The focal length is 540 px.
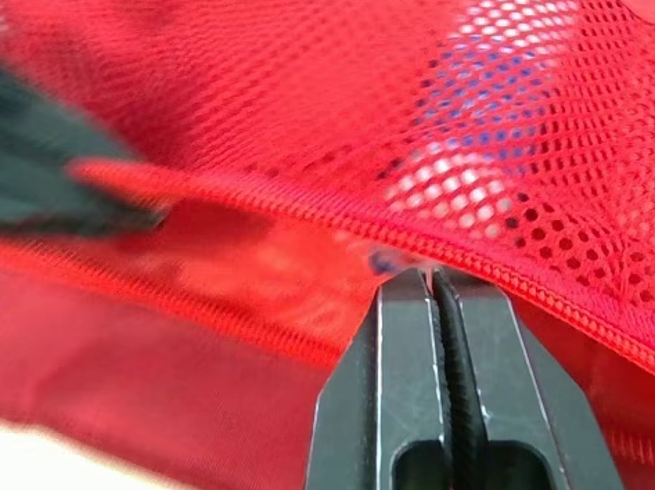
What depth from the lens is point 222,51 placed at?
0.445ft

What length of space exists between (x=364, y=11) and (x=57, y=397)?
0.365ft

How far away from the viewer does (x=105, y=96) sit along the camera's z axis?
136 millimetres

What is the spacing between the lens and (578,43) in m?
0.127

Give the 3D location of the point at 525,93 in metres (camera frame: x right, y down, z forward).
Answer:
(0.044, -0.034, 0.117)

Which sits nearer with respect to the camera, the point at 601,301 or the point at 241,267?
the point at 601,301

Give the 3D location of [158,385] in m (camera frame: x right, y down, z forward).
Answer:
(-0.035, 0.029, 0.114)

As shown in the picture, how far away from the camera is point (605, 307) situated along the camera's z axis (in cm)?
8.9

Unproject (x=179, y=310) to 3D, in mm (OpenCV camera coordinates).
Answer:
(-32, 14, 119)

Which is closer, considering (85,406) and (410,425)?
(410,425)

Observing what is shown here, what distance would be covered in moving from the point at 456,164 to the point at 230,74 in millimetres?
60

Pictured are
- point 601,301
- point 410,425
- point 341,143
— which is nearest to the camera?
point 410,425

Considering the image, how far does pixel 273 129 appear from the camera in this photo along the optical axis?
12.1 cm

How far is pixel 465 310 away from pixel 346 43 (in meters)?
0.080

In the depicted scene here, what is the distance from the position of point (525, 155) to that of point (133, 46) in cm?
10.3

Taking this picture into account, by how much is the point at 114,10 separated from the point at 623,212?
0.138 metres

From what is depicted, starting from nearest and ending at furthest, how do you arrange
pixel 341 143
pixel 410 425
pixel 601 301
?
pixel 410 425, pixel 601 301, pixel 341 143

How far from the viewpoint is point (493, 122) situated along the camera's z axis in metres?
0.113

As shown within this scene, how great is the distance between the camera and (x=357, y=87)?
12.0cm

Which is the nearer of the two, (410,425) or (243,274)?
(410,425)

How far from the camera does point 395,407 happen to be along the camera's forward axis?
0.061 metres

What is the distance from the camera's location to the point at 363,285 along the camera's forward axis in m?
0.106

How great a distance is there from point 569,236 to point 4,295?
0.119 meters
